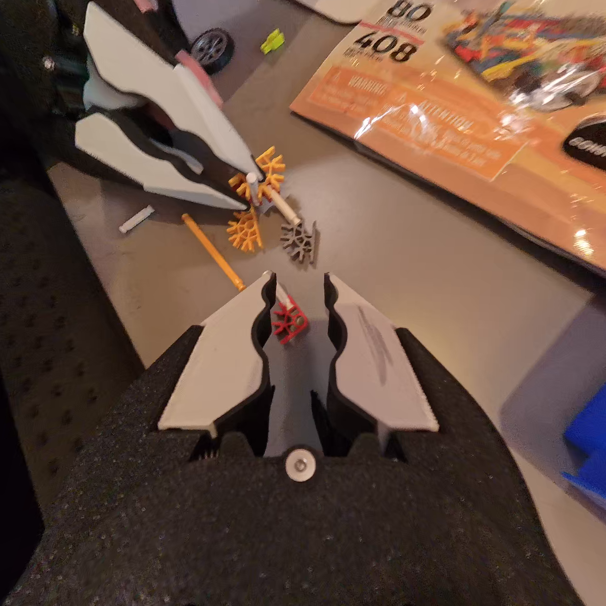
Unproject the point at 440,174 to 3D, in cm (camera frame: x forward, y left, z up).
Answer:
(15.2, -8.2, 7.7)

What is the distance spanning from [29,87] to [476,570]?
9.75 inches

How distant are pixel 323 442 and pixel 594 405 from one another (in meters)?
0.133

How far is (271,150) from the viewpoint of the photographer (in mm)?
174

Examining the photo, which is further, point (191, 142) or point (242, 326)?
point (191, 142)

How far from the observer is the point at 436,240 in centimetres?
15.9

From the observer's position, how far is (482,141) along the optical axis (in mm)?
146

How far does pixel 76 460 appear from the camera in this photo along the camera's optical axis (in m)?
0.157

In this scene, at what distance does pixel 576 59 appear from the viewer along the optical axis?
0.152m

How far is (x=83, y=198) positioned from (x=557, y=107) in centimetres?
37.4

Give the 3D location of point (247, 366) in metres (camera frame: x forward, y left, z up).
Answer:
(0.078, 0.017, -0.019)

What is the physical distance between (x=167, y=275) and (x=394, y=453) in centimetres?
20.2

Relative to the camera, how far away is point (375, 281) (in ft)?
0.535

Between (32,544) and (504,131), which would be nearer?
(504,131)

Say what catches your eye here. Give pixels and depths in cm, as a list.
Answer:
- printed toy bag (459, 115): 15.4 cm
- loose yellow connector (246, 231): 18.8 cm
- red connector (290, 323): 16.5 cm
- toy wheel (213, 49): 23.7 cm
- yellow rod (213, 252): 19.1 cm
- white rod (136, 219): 21.8 cm

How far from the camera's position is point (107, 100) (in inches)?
5.93

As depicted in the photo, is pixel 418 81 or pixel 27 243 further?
pixel 27 243

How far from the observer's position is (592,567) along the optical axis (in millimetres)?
114
